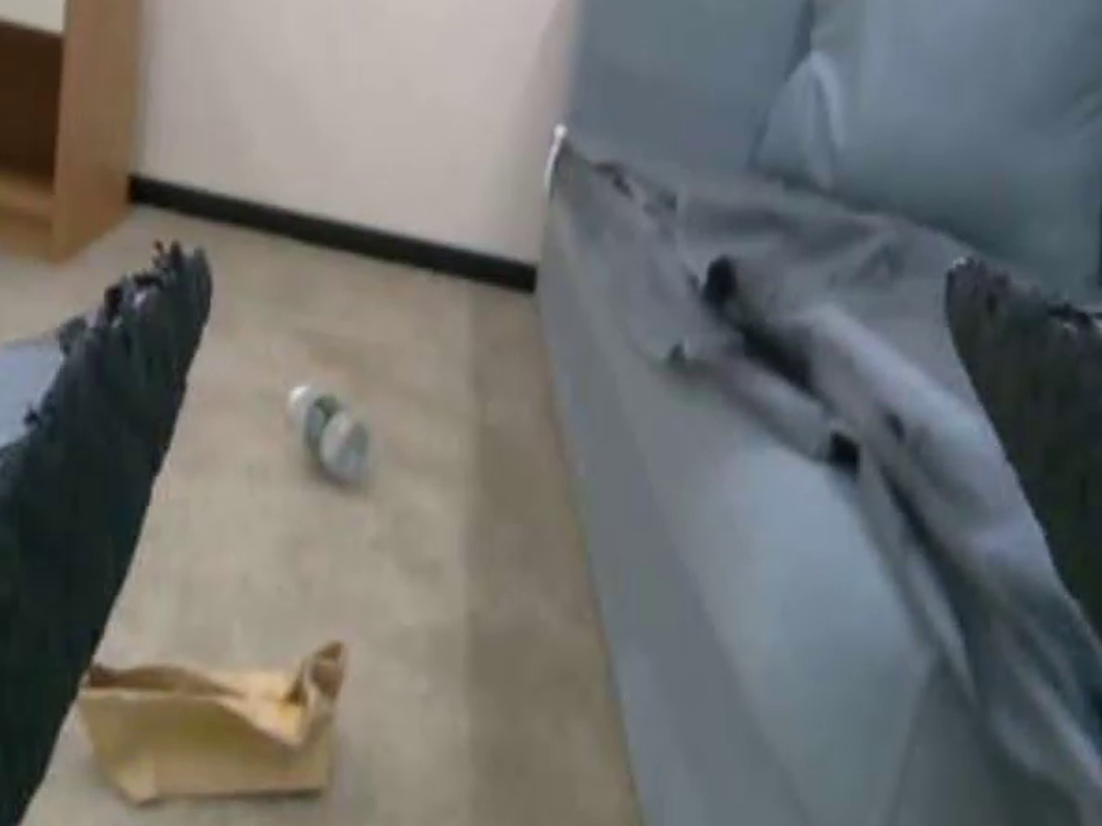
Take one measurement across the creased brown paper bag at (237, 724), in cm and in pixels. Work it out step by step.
Actual span: about 16.5 cm
Endpoints: (91, 738), (332, 716)
Span in pixels = sqrt((332 - 91)^2 + (738 - 716)^2) = 242 px
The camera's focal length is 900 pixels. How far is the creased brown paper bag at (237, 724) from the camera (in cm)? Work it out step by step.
Distance = focal length * actual span / span in pixels = 900 * 16.5 / 242 = 61.4 cm
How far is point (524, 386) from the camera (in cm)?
146.9
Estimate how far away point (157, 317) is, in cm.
9.8
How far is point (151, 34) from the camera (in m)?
1.773
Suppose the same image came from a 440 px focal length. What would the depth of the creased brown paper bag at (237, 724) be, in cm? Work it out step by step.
Distance = focal length * actual span / span in pixels = 440 * 16.5 / 242 = 30.0 cm
